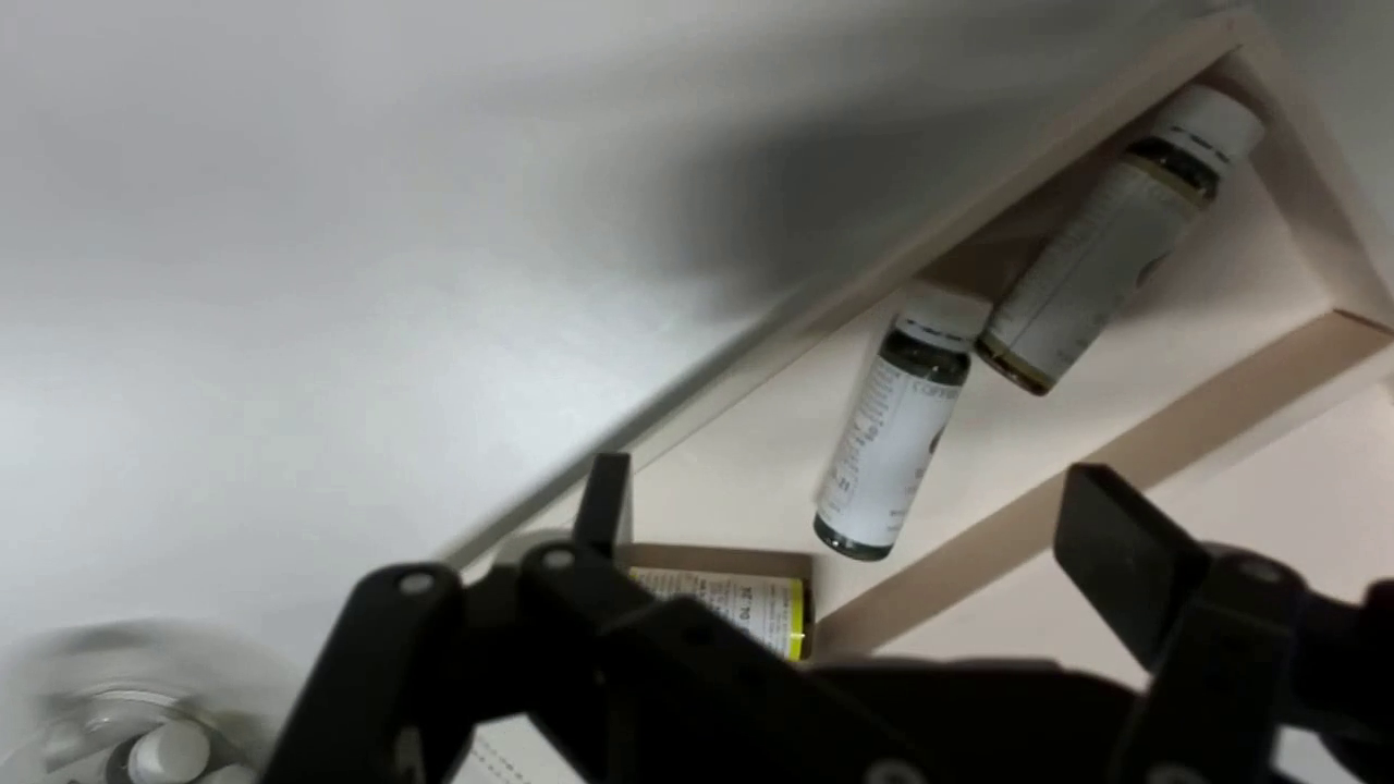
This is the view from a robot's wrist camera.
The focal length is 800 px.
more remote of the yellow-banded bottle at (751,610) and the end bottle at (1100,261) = yellow-banded bottle
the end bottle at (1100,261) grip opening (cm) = 2.3
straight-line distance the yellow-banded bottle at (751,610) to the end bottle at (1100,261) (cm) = 13.5
